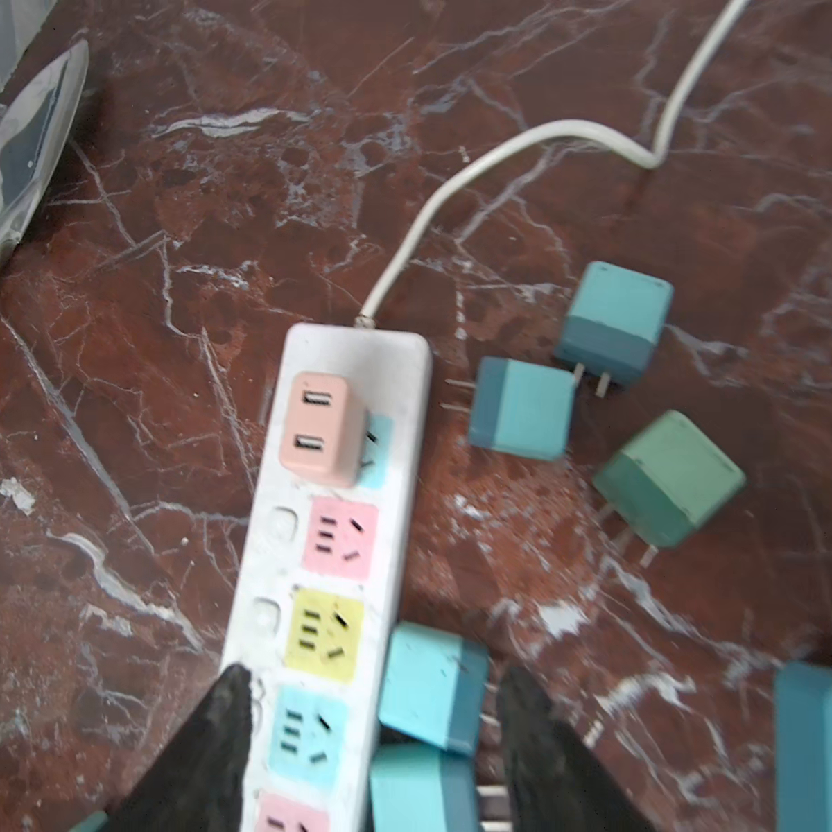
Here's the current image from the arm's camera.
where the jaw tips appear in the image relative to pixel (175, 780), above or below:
above
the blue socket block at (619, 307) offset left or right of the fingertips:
12 cm right
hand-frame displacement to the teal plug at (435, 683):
3 cm right, then 11 cm down, then 8 cm forward
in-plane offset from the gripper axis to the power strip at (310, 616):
3 cm left, then 9 cm down
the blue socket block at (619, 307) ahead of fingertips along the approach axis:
17 cm
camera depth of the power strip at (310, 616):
23 cm
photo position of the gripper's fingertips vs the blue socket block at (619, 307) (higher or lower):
lower
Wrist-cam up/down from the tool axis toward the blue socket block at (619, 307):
up
